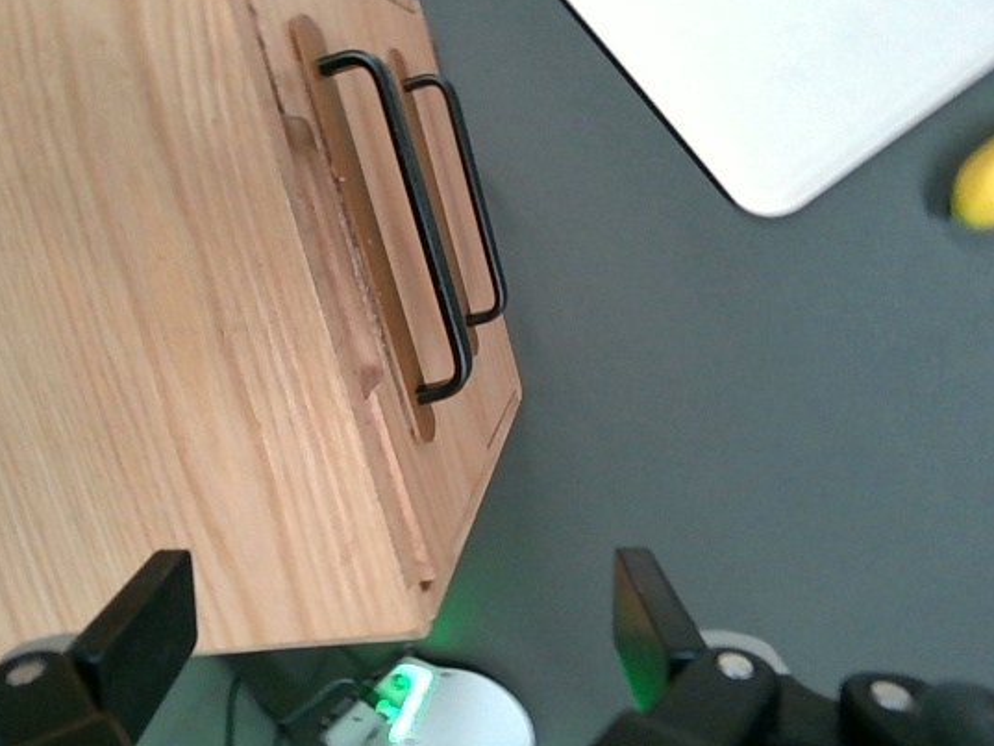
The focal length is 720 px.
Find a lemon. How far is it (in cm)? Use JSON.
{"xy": [991, 182], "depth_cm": 47.1}
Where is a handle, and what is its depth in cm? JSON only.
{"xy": [341, 62], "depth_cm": 32.1}
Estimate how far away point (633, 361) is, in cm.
60.0
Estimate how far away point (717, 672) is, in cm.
9.3
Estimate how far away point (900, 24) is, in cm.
49.4
